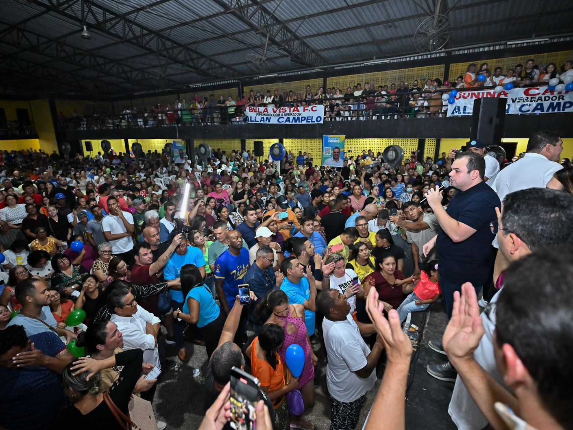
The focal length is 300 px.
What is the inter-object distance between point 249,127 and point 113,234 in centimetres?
963

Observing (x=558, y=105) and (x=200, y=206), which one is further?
(x=558, y=105)

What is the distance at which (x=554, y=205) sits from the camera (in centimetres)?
136

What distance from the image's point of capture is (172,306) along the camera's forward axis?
3.98 meters

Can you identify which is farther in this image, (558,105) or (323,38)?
(323,38)

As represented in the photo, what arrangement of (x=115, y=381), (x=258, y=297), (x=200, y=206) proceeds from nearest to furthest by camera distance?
1. (x=115, y=381)
2. (x=258, y=297)
3. (x=200, y=206)

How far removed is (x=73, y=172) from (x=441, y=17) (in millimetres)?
13476

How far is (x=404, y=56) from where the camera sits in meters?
13.7

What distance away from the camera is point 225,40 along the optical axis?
45.6 ft

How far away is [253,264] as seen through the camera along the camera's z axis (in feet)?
12.0

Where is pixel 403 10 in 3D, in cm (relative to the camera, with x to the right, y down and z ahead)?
(389, -682, 1013)

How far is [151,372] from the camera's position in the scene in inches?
110

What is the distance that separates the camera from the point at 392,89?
43.7 feet

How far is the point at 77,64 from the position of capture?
16.8m

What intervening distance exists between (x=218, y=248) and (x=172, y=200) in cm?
215

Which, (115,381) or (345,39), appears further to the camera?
(345,39)

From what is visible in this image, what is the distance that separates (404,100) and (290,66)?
8461 millimetres

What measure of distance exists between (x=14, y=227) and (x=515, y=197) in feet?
24.6

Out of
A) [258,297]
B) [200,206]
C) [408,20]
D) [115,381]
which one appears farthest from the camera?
[408,20]

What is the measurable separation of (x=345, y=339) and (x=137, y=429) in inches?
64.1

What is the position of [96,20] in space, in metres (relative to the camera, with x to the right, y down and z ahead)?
(-7.56, -7.74, 11.58)

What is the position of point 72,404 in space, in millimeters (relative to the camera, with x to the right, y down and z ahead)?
(-1350, 1197, 1837)

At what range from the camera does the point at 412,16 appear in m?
10.3
